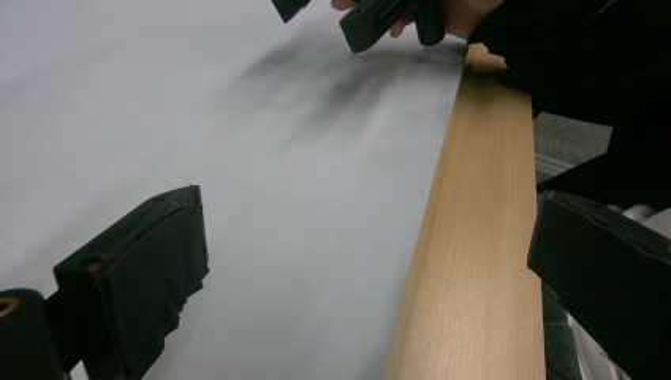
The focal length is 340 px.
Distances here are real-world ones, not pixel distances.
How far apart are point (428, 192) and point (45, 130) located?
0.25 m

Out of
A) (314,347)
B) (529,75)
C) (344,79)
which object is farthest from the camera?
(529,75)

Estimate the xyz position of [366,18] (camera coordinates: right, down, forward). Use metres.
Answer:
(0.018, -0.100, 0.199)

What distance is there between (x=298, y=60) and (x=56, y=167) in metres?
0.20

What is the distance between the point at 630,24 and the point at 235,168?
0.32 metres

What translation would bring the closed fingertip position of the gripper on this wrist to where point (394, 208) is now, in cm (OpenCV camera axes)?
(2.5, 0.3, 8.7)

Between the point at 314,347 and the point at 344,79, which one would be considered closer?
the point at 314,347

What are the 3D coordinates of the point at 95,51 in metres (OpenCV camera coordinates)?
(-0.206, -0.119, 0.293)

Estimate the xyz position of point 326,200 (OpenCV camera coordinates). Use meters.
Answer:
(-0.005, 0.006, 0.199)

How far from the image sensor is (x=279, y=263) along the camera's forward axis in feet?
0.55

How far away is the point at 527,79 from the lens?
33.9 centimetres

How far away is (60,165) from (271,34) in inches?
9.08

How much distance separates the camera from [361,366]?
0.14 metres

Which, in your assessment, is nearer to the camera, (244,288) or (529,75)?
(244,288)

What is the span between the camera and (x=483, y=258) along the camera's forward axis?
8.00 inches

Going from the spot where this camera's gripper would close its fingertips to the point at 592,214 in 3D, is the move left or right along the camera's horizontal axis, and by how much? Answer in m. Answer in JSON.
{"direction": "right", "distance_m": 0.046}

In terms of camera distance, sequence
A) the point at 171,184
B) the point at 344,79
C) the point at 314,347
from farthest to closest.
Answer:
the point at 344,79 → the point at 171,184 → the point at 314,347

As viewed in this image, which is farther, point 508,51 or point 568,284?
point 508,51

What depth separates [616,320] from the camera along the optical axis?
69 mm

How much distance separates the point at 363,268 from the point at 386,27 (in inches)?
5.83

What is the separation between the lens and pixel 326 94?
278 millimetres

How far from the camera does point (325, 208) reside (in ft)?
0.64

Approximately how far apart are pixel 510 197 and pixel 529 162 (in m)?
0.05

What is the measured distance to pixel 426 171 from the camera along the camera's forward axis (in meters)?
0.23

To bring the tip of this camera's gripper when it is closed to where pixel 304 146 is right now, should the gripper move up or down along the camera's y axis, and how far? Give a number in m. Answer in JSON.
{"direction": "up", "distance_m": 0.037}

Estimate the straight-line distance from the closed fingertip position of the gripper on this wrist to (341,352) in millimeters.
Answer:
66

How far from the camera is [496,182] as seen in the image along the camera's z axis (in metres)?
0.25
